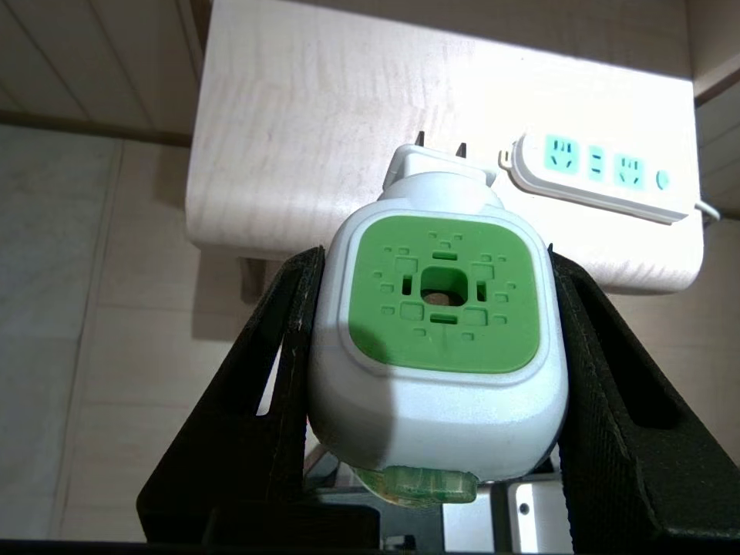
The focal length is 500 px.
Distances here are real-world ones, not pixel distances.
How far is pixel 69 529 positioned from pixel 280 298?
119.1 centimetres

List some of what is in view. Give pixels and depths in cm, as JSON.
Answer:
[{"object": "power strip", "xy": [599, 176], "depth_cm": 42.5}, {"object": "bench", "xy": [294, 139], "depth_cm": 41.5}]

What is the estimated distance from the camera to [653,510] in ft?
0.221

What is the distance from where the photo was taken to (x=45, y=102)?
3.479 feet

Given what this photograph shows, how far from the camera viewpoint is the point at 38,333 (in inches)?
42.42

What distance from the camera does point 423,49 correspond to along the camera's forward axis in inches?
17.83

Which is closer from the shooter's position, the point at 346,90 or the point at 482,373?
the point at 482,373

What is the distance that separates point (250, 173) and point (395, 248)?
0.321 meters

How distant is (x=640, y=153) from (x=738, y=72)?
11.1cm

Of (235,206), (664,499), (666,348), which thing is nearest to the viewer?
(664,499)

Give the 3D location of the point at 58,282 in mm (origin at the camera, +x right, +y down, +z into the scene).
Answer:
(-671, 11, 1099)

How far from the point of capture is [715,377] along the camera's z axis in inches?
50.16

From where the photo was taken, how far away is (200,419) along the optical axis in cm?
8.4

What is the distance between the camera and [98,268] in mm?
1114

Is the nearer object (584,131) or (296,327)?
(296,327)

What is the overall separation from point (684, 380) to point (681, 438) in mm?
1424

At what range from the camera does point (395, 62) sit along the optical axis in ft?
1.461

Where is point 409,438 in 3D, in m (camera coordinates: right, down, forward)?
(0.007, 0.028, 0.088)
